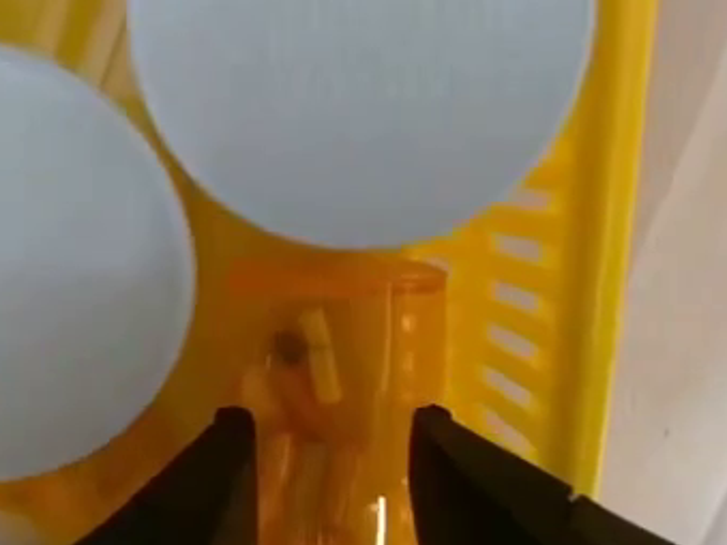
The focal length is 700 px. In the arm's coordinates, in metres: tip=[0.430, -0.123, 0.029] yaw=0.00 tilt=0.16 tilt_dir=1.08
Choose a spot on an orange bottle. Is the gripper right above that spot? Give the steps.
Orange bottle: pixel (333, 387)
Spot straight below the gripper: (343, 434)
Gap right in the image ≈ -0.002 m
Gap up in the image ≈ 0.009 m
Image right, in the arm's axes = (cos(yaw), sin(yaw)) = (cos(0.00), sin(0.00)) = (1.000, 0.000)
Image up, in the arm's axes = (-sin(yaw), cos(yaw)) = (0.000, 1.000)
Move = gap right × image right + gap up × image up = -0.002 × (1.000, 0.000) + 0.009 × (0.000, 1.000) = (-0.002, 0.009) m
New position = tip + move = (0.430, -0.123) + (-0.002, 0.009) = (0.428, -0.114) m
Distance to move = √((-0.002)² + 0.009²) = 0.009 m
Lined up (within 0.02 m)? 0.009 < 0.02, so yes
